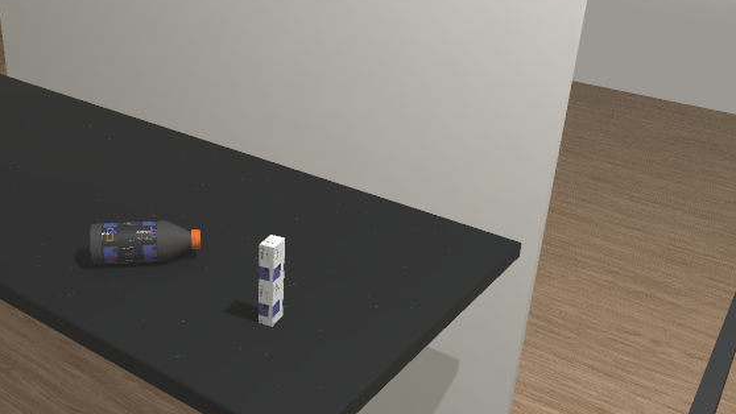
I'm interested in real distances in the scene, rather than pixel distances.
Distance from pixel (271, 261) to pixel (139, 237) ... 250 millimetres
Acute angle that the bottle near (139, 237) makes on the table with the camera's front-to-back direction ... 74°
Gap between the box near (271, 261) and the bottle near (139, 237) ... 174 millimetres
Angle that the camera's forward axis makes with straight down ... 65°
